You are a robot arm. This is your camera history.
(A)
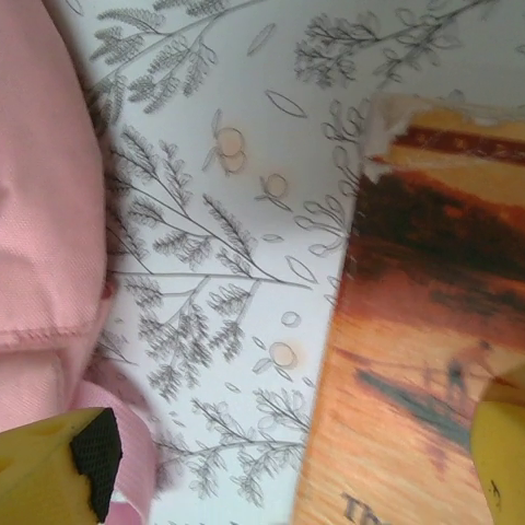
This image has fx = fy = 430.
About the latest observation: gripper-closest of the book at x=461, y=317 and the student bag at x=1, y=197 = The book
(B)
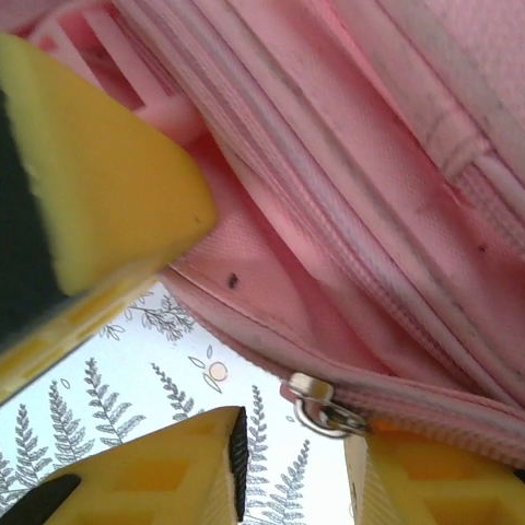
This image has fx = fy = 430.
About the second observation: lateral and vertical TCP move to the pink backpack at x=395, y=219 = 0.02 m right and 0.05 m up
